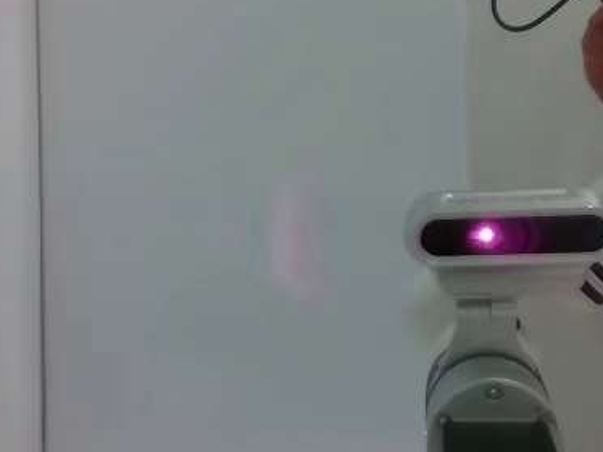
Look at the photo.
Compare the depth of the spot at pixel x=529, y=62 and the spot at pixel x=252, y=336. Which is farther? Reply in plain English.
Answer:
The spot at pixel x=529, y=62 lies farther out.
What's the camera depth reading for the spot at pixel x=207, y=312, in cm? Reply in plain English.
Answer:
87.9 centimeters from the camera.
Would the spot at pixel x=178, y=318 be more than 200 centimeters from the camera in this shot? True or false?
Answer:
False
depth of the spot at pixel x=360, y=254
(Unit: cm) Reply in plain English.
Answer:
Looks like 85.5 centimeters.
